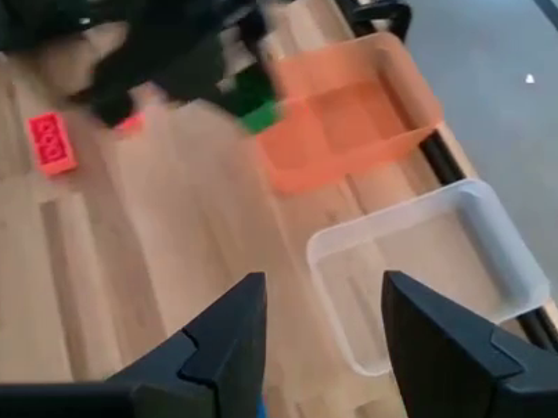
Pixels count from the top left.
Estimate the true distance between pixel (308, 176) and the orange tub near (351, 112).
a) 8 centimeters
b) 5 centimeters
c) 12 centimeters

c) 12 centimeters

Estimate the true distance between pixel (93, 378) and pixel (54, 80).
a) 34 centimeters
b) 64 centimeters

a) 34 centimeters

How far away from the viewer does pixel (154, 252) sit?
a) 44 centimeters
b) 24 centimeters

a) 44 centimeters

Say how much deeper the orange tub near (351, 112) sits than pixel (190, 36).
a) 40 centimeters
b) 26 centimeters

b) 26 centimeters

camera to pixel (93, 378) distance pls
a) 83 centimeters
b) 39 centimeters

b) 39 centimeters

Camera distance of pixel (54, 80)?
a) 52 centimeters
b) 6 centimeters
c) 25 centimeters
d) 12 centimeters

a) 52 centimeters

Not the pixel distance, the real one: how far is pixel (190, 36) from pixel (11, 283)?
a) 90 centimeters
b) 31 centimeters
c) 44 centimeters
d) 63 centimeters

b) 31 centimeters

